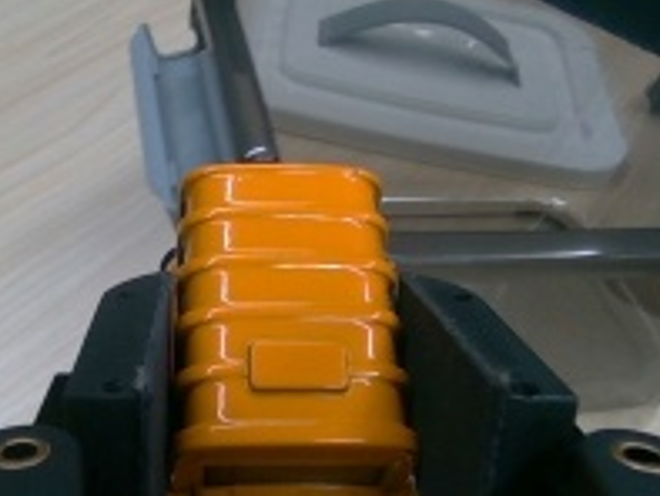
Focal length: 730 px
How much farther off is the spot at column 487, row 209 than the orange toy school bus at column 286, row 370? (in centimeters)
Approximately 30.0 cm
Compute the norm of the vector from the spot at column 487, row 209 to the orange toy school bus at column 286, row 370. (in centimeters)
Approximately 31.4 cm
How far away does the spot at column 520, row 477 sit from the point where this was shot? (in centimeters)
Approximately 7.8 cm
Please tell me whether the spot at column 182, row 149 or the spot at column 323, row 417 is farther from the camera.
The spot at column 182, row 149
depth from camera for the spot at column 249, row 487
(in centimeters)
Approximately 8.9 cm
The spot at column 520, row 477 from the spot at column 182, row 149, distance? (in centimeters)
Approximately 16.1 cm
